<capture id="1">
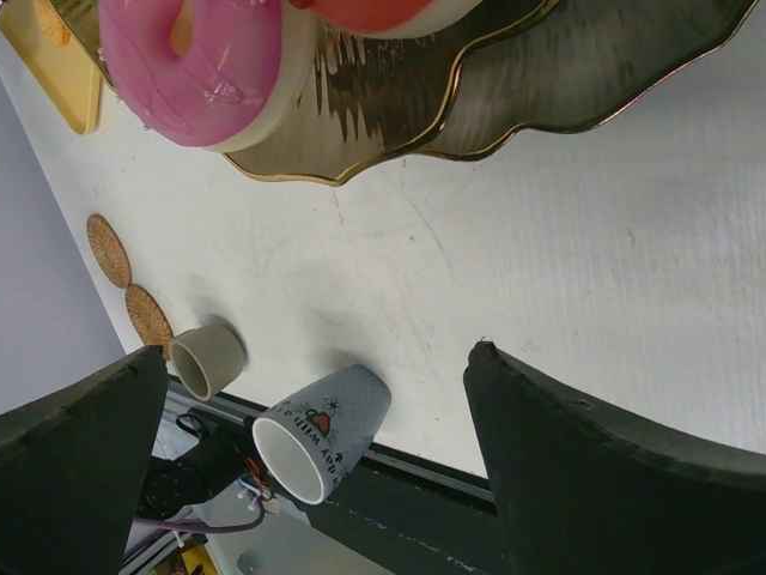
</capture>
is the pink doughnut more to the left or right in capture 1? left
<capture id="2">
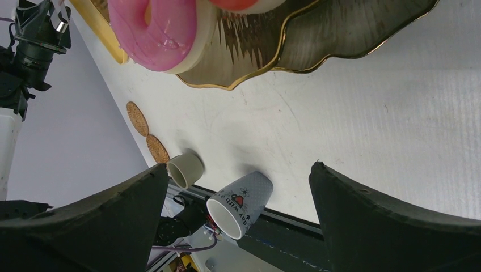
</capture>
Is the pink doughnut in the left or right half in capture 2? left
